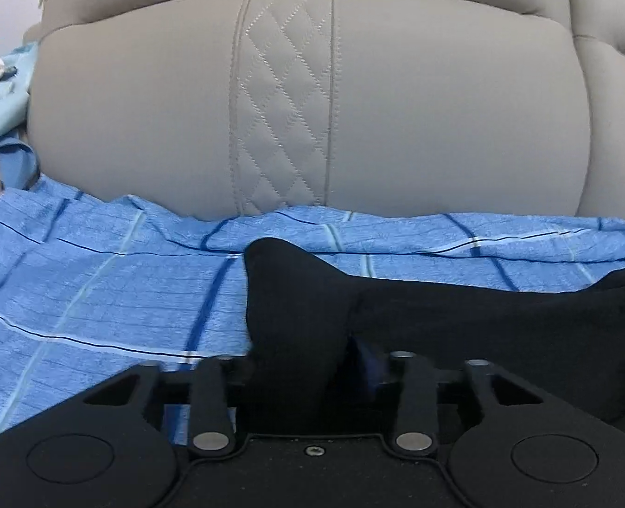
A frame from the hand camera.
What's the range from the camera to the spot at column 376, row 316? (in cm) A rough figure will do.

18 cm

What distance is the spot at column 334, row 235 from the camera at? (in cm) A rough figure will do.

28 cm

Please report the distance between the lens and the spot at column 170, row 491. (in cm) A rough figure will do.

4 cm

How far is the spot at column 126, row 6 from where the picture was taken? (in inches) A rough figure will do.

12 in

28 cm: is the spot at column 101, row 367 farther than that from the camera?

No

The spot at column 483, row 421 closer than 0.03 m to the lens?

No

